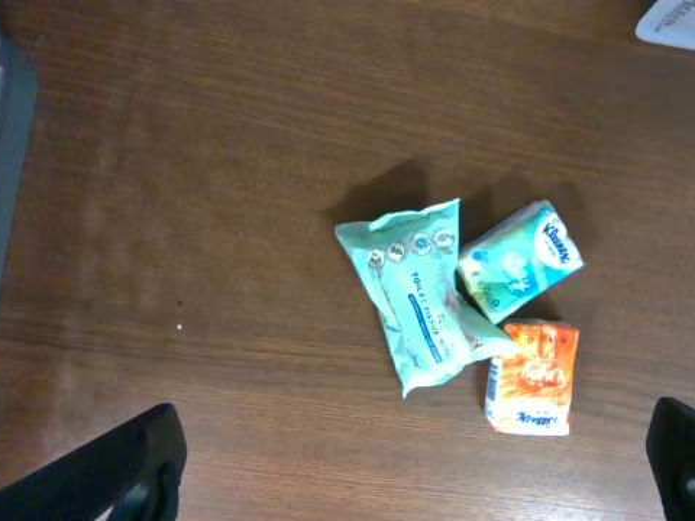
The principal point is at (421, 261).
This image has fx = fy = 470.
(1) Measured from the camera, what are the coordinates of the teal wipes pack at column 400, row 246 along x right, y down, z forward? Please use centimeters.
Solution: [-1.2, -0.9, 29.3]
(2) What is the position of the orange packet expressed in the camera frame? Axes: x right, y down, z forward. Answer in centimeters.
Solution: [7.3, 8.6, 31.2]
